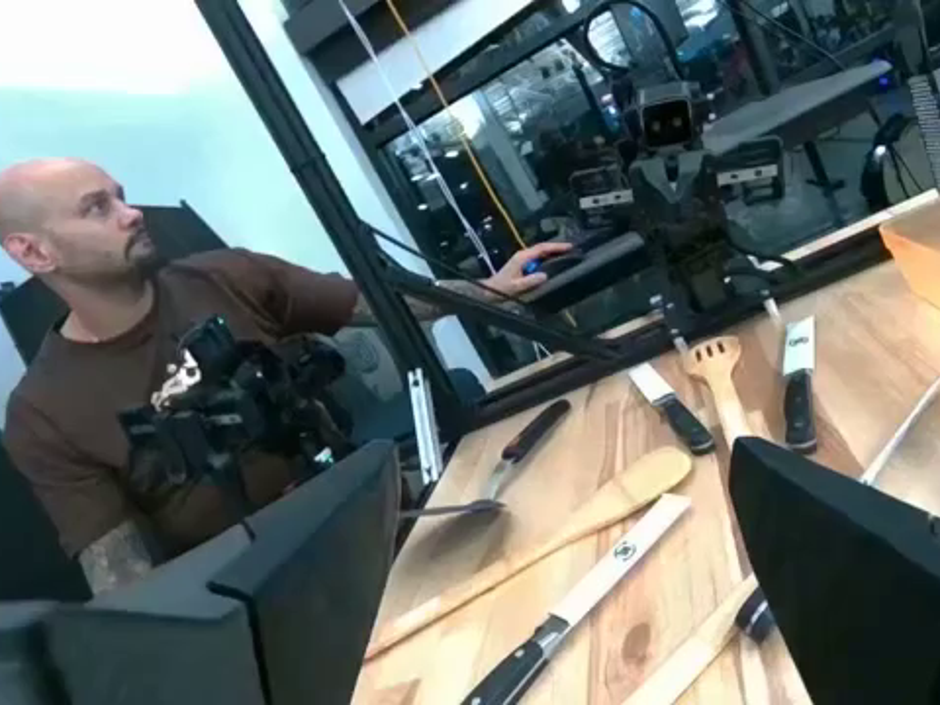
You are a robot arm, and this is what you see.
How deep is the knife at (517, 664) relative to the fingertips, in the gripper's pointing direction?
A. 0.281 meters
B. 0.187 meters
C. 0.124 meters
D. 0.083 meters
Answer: B. 0.187 meters
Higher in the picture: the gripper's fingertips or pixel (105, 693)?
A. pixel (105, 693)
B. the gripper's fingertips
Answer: B. the gripper's fingertips
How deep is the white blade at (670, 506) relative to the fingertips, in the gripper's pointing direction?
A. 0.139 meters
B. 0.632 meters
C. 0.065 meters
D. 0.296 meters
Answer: D. 0.296 meters
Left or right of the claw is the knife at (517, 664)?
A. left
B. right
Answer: A. left
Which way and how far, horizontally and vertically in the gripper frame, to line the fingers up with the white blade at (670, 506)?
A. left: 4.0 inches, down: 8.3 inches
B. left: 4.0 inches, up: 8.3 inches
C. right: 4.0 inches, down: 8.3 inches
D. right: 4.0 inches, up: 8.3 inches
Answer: C. right: 4.0 inches, down: 8.3 inches
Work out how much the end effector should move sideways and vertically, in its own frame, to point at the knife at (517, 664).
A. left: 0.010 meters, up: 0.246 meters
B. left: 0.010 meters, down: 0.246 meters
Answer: B. left: 0.010 meters, down: 0.246 meters
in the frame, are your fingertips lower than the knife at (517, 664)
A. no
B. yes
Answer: A. no
